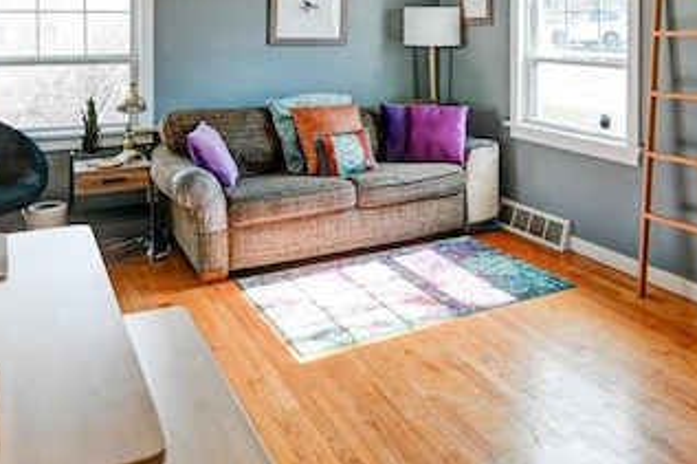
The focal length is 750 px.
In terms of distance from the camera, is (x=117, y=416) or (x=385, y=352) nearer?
(x=117, y=416)

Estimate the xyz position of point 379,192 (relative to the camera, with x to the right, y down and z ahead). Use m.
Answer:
(0.19, -0.24, 4.54)

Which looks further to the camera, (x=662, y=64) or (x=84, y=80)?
(x=84, y=80)

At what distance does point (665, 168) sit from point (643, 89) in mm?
449

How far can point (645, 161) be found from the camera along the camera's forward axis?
154 inches

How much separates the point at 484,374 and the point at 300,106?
2.44m

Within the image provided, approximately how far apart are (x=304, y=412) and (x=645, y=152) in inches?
91.1

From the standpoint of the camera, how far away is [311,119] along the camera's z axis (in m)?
4.78

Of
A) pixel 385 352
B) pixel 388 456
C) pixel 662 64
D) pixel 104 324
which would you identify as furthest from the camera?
pixel 662 64

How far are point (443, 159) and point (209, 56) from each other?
1.70 m

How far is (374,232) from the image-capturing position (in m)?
4.62

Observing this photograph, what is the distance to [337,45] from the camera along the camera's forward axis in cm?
540

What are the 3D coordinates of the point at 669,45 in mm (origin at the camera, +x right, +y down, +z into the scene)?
(1664, -969, 3809)

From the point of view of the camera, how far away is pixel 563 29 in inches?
181

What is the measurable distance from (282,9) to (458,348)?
2909 mm

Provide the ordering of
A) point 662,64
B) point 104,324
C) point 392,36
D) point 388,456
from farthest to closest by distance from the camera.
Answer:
point 392,36 → point 662,64 → point 388,456 → point 104,324

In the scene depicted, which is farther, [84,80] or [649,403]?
[84,80]

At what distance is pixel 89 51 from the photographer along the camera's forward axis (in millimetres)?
4730

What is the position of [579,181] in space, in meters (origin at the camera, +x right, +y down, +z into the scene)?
(1.41, -0.31, 4.53)

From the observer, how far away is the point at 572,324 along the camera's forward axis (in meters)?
3.53

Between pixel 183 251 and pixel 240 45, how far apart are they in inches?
58.4

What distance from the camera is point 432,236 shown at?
4923 millimetres

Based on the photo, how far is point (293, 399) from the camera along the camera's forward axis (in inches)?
113
